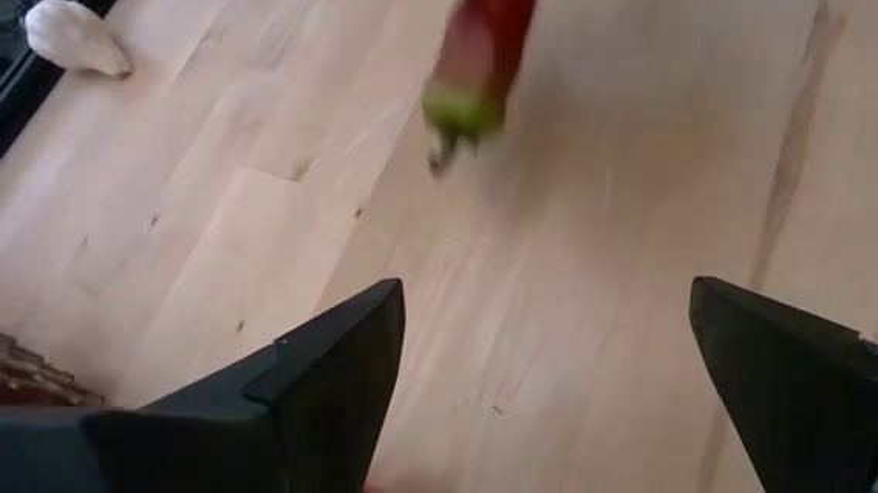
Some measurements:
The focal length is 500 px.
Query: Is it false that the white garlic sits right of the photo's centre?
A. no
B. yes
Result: B.
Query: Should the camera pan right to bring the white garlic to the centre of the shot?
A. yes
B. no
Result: B.
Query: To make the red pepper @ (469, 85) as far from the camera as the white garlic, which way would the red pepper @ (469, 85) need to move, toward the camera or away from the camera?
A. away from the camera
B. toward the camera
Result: A.
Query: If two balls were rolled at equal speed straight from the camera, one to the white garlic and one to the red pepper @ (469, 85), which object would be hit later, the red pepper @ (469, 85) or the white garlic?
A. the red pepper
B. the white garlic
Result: B.
